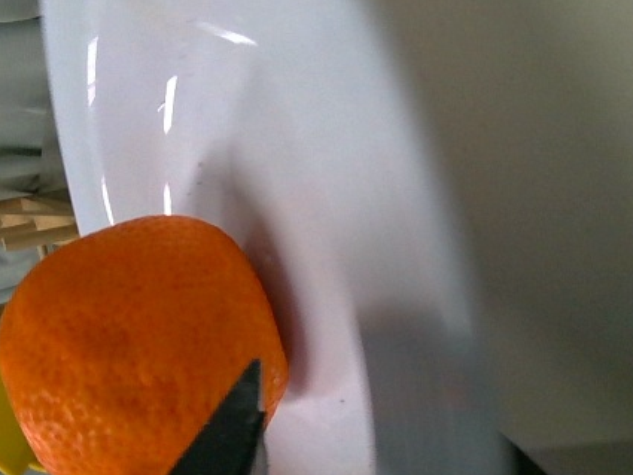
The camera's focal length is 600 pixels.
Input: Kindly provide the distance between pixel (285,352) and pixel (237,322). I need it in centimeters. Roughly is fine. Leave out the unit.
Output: 3
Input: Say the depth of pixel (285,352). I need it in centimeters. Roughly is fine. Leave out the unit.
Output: 16
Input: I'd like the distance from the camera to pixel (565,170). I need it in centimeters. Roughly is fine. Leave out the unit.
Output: 8
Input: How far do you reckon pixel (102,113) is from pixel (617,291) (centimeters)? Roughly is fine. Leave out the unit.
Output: 20
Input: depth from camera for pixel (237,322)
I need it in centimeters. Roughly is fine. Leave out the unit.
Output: 13
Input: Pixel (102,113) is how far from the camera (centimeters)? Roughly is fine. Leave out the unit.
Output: 23
